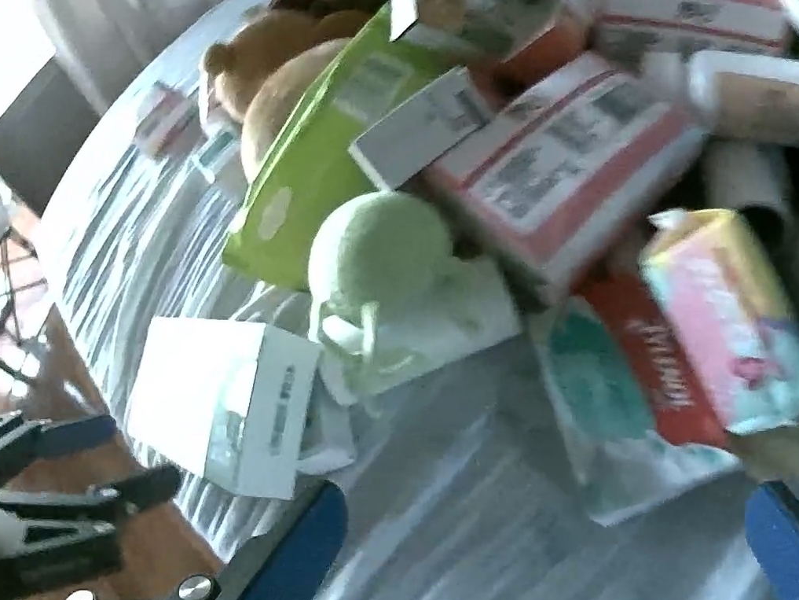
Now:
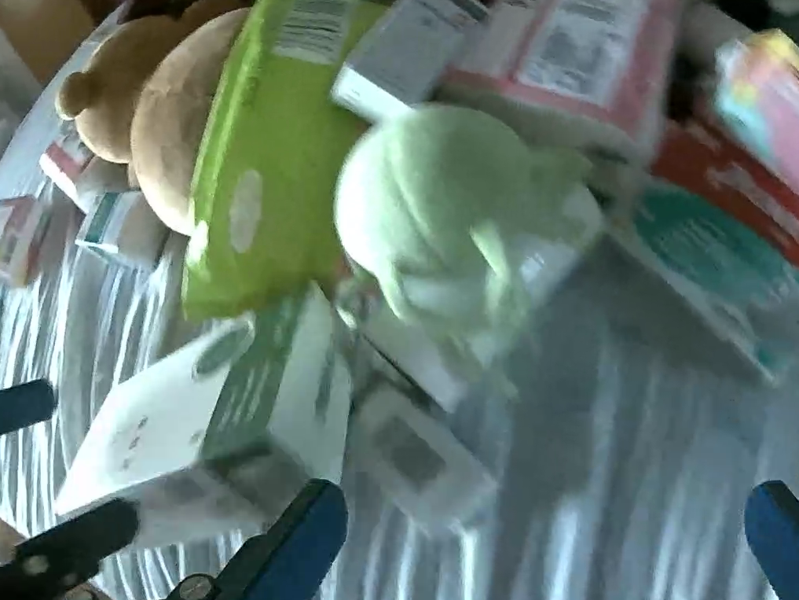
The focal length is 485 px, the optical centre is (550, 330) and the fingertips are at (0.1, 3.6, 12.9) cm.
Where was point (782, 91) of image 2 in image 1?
[694, 272]
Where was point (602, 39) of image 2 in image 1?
[559, 170]
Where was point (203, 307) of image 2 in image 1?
[235, 261]
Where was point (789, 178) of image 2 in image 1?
[687, 351]
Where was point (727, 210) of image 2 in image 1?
[629, 355]
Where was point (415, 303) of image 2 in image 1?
[327, 334]
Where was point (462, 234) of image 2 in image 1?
[360, 303]
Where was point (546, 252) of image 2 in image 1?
[448, 333]
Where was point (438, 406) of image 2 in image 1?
[339, 404]
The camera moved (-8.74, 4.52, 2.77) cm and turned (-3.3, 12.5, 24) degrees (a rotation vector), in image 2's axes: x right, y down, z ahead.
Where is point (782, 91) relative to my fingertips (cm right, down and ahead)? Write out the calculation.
Match in image 1: (694, 272)
Lens distortion: too large to triangulate
Depth by eye ≈ 15.1 cm
Right of the camera ≈ 8.8 cm
Down from the camera ≈ -9.0 cm
From the fingertips = (right, down, depth) - fingertips = (8.8, -9.0, 15.1) - (0.1, 3.6, 12.9) = (8.7, -12.6, 2.2) cm
Would closing now pinch that exact spot? no
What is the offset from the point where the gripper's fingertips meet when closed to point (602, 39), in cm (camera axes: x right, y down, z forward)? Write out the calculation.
Match in image 1: (559, 170)
Lens distortion: noticeable, but triangulation still works here
With the camera's turn undone = (559, 170) rotated by (3.3, -12.5, -24) degrees = (377, 166)
Disparity in x = 377 - 602 = -225 px
Pixels from centre = 377 - 550 = -173 px
Depth = (focal length · move right - pixels from centre · move ahead) / disparity = (485 · (-8.74) - (-173) · 2.77) / (-225) = (-4238.9 - (-479.21)) / (-225) = -3759.69 / (-225) = 16.7 cm
Right of the camera ≈ 2.1 cm
Down from the camera ≈ -11.6 cm
From the fingertips = (right, down, depth) - fingertips = (2.1, -11.6, 16.7) - (0.1, 3.6, 12.9) = (2.0, -15.2, 3.8) cm
Would closing now pinch that exact spot? no
